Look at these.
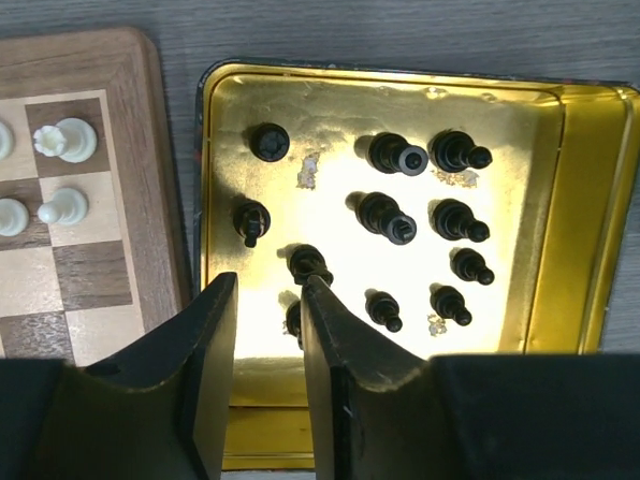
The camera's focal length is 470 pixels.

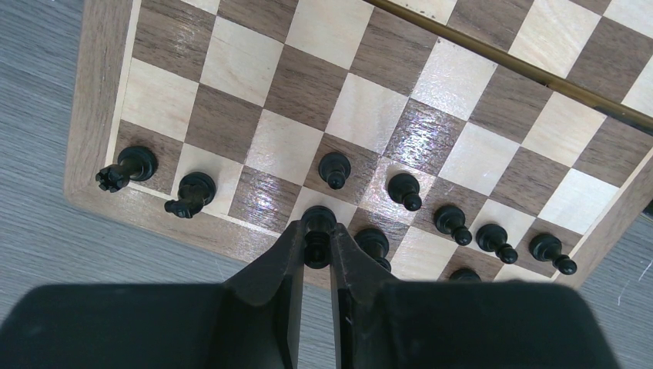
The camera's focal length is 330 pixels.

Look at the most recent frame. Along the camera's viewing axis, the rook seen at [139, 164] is 154 millimeters out.
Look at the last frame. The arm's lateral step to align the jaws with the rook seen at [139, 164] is 82 millimeters left.
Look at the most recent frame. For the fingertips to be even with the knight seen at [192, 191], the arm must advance 16 millimeters.
